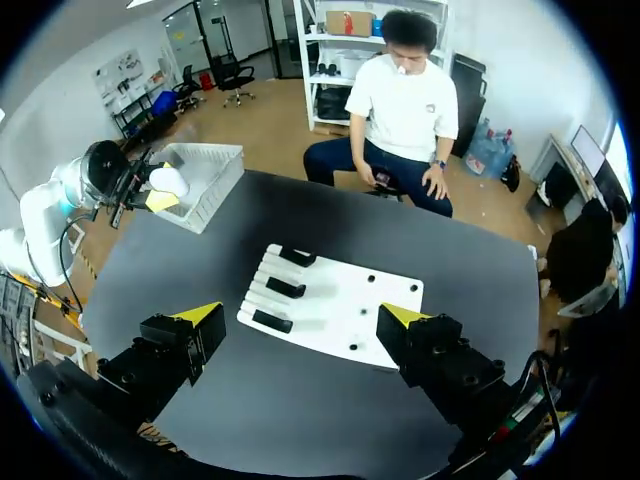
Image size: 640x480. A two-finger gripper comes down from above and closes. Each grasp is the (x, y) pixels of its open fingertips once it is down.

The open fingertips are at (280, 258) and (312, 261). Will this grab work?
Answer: No

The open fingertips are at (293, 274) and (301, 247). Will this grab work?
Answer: Yes

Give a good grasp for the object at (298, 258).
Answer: [[295, 271], [302, 250]]

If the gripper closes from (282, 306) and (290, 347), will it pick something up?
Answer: Yes

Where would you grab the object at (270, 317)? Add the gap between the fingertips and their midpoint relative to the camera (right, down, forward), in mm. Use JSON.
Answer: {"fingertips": [[271, 335], [280, 312]], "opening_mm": 41, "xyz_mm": [-53, 148, 320]}

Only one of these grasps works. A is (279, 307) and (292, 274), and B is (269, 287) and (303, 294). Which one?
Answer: A

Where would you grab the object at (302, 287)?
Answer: [[283, 302], [291, 280]]

